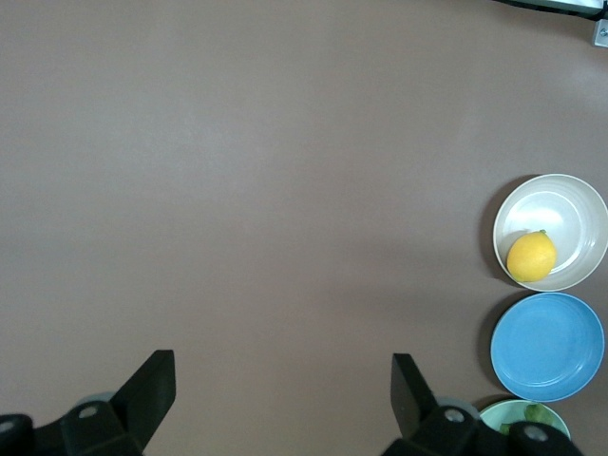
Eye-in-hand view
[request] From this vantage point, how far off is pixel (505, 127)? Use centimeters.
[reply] 61.2 centimeters
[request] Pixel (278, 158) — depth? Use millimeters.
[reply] 610 millimeters
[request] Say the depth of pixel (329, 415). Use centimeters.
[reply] 65.7 centimeters
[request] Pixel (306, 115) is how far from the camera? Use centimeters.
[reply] 60.3 centimeters
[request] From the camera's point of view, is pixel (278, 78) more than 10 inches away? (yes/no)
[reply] Yes
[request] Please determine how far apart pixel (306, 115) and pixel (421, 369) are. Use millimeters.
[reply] 483 millimeters
